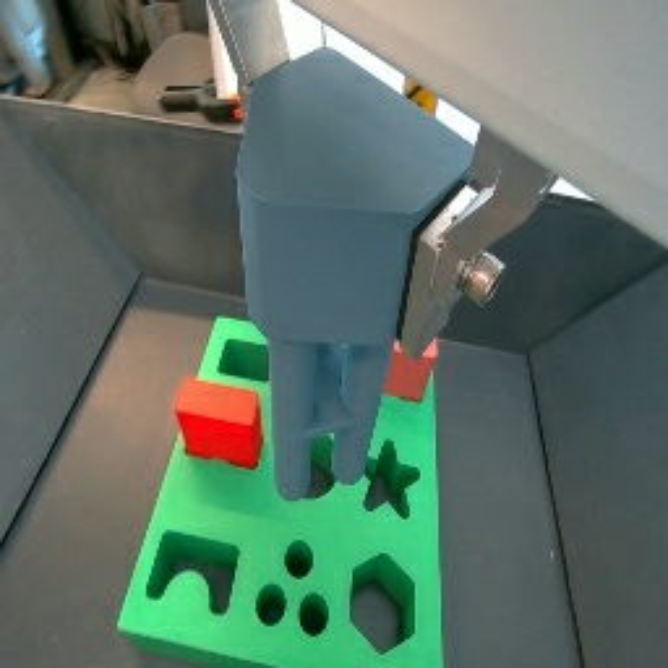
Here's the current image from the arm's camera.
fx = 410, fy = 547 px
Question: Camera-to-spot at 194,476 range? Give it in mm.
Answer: 342

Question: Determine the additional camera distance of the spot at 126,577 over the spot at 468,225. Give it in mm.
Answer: 243

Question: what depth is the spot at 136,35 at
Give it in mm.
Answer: 2408

